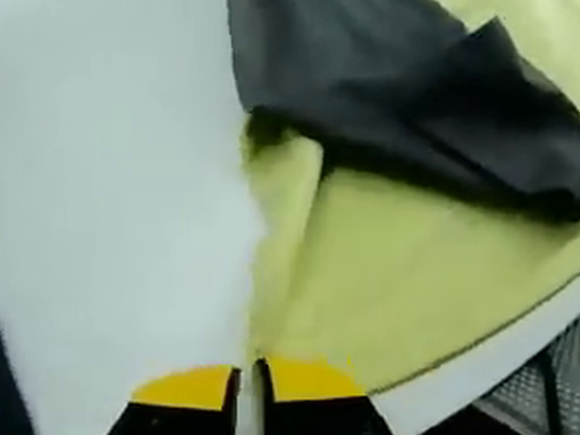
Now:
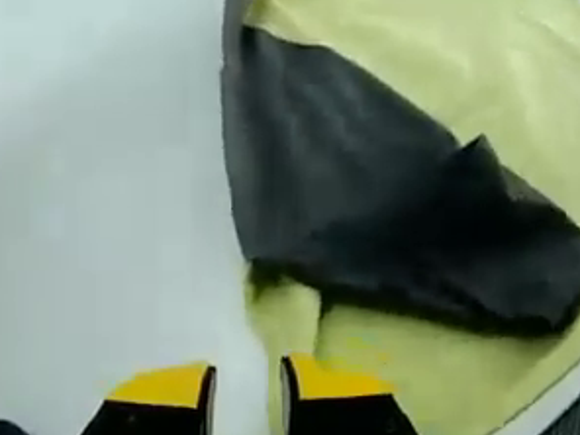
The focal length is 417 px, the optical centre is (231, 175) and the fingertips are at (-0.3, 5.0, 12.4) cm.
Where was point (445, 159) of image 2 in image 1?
[456, 42]
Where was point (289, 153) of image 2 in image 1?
[296, 21]
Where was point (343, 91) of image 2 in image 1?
out of view
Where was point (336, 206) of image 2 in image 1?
[343, 69]
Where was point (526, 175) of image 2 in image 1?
[540, 66]
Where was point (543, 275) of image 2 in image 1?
[559, 155]
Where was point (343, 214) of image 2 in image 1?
[351, 76]
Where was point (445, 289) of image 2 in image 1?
[456, 157]
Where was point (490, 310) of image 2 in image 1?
[505, 181]
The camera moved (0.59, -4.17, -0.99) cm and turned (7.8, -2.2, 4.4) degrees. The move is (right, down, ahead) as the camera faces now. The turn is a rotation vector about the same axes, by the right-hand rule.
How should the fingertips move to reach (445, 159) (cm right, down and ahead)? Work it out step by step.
Same point in image 1: (456, 42)
Lens distortion: too large to triangulate
Depth by eye ~ 18.5 cm
Right of the camera ~ 10.5 cm
Down from the camera ~ -0.8 cm
Offset = (right, down, depth) - fingertips = (10.5, -0.8, 18.5) - (-0.3, 5.0, 12.4) = (10.8, -5.8, 6.1) cm
Would the fingertips close on that exact spot? no
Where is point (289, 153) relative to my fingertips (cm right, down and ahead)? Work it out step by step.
Same point in image 1: (296, 21)
Lens distortion: too large to triangulate
Depth by eye ~ 21.5 cm
Right of the camera = (x - centre x) * depth / focal length = (289 - 231) * 21.5 / 417 = 3.0 cm
Down from the camera = (y - centre y) * depth / focal length = (153 - 175) * 21.5 / 417 = -1.1 cm
Offset = (right, down, depth) - fingertips = (3.0, -1.1, 21.5) - (-0.3, 5.0, 12.4) = (3.3, -6.1, 9.1) cm
Would the fingertips close on that exact spot? no
